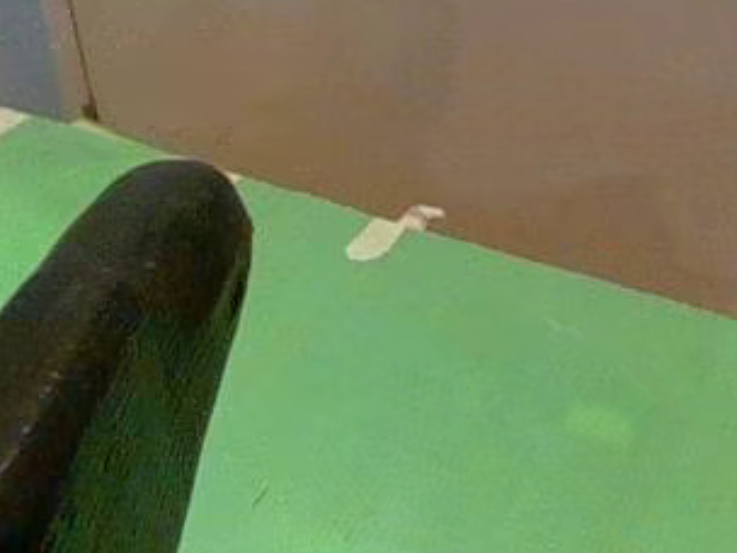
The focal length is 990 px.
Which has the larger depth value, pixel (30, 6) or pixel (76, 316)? pixel (30, 6)
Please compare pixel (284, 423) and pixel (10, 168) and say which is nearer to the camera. pixel (284, 423)
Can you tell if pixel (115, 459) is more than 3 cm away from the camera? Yes
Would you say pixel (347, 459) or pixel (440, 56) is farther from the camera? pixel (440, 56)
